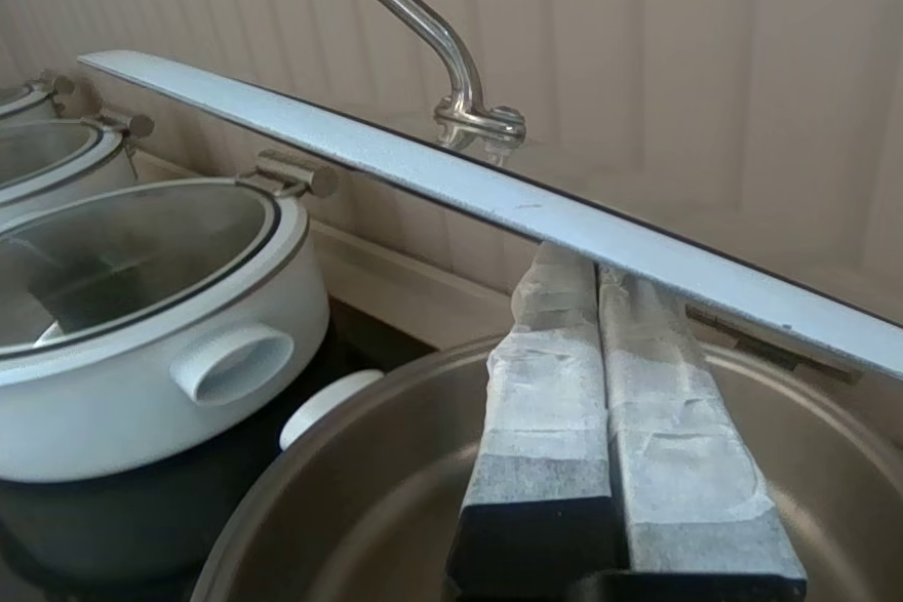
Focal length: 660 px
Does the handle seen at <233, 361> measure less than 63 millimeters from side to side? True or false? true
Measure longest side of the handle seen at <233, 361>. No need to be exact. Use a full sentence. The longest visible dimension of the handle seen at <233, 361> is 86 millimeters.
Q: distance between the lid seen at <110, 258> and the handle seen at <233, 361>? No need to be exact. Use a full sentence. The segment joining the lid seen at <110, 258> and the handle seen at <233, 361> has a length of 258 millimeters.
